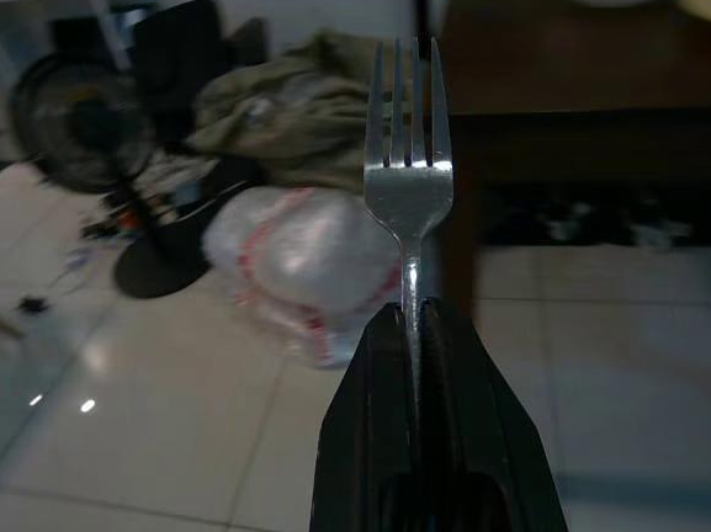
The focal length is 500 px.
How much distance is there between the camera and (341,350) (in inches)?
41.56

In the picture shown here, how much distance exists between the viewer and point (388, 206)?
0.118 metres

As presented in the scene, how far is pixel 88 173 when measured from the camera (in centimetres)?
119.0

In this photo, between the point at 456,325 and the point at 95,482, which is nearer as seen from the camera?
the point at 456,325

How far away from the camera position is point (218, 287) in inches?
51.73

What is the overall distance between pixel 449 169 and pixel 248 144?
40.96 inches

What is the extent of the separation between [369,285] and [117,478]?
2.006ft

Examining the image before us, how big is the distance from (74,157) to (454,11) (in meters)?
0.973

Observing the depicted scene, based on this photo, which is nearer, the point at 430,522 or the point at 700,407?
the point at 430,522

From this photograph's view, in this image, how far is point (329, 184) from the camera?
3.633 feet

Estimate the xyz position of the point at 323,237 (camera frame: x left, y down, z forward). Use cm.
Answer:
(5.9, -5.6, 96.1)

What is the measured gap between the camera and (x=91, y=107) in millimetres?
1133

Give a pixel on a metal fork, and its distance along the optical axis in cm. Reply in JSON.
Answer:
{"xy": [409, 192], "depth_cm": 11.8}

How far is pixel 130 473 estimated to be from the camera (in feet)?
3.221

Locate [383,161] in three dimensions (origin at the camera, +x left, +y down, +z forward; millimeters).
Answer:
(-7, -26, 123)

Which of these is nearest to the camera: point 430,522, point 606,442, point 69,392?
point 430,522

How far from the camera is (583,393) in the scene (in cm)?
94.6

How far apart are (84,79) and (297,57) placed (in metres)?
0.490
